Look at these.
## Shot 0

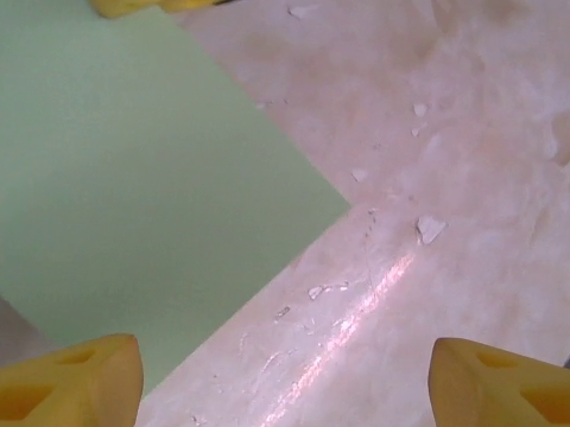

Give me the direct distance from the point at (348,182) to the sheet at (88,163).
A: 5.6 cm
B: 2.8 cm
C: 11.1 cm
C: 11.1 cm
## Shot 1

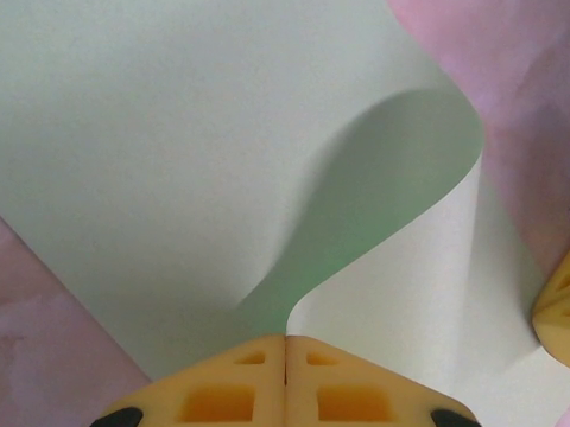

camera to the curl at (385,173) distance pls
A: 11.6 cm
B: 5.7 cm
A: 11.6 cm
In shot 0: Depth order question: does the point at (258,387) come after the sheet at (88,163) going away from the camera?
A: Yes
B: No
A: Yes
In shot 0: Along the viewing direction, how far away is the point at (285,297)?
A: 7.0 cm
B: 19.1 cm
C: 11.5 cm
B: 19.1 cm
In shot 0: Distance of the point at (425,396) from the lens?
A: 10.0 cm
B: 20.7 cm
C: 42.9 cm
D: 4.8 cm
B: 20.7 cm
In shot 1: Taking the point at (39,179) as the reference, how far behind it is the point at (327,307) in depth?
2.5 cm
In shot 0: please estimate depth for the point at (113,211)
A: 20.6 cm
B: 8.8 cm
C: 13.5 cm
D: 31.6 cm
C: 13.5 cm
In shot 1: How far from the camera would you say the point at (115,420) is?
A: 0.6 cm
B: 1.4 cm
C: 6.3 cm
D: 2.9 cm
C: 6.3 cm
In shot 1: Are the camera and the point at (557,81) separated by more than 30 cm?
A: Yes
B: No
B: No
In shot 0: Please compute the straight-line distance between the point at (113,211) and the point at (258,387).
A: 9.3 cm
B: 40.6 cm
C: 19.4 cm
A: 9.3 cm
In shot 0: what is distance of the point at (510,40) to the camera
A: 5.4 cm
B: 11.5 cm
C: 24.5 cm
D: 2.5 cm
C: 24.5 cm
